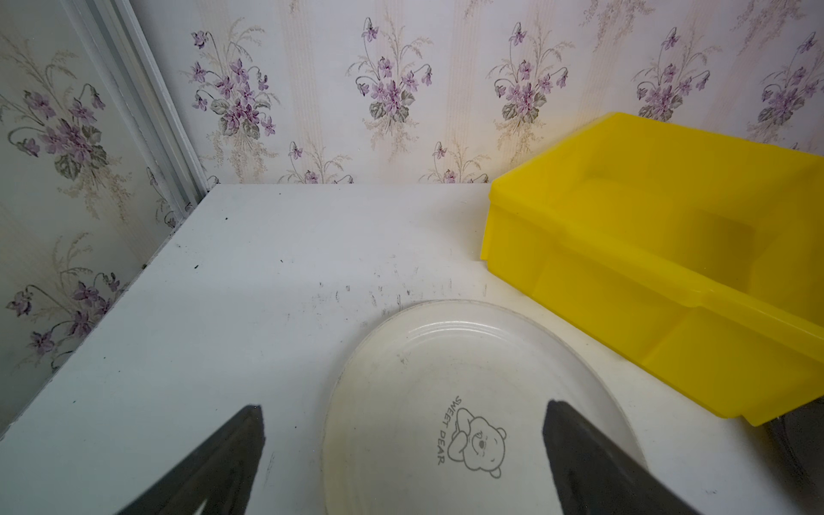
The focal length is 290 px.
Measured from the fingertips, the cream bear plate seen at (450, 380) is 15.1 centimeters away.
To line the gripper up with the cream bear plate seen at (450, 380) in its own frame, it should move 3.8 centimeters to the right and 10.2 centimeters down.
